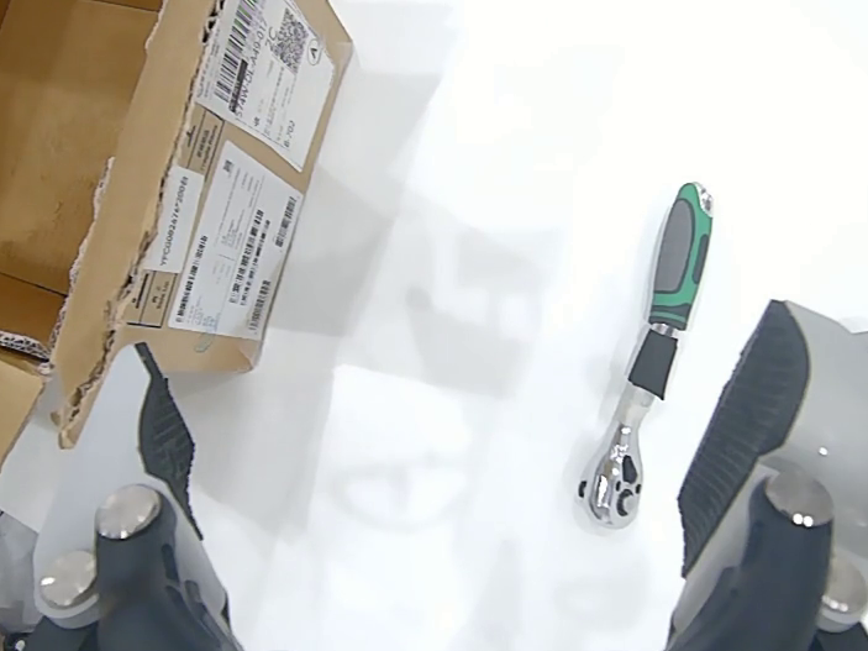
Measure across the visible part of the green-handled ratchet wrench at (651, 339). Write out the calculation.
True span ~ 20.4 cm
Edge pixels: (600, 525), (695, 183)
Span in the image = sqrt((695 - 600)**2 + (525 - 183)**2) = 355 px
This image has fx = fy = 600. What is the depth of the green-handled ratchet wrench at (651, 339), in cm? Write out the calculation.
Depth = focal length * true span / span in the image = 600 * 20.4 / 355 = 34.5 cm
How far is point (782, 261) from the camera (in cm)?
35.2
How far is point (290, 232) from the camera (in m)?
0.39
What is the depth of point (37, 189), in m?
0.42
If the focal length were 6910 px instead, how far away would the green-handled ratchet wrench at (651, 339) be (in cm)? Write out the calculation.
Depth = focal length * true span / span in the image = 6910 * 20.4 / 355 = 397.1 cm
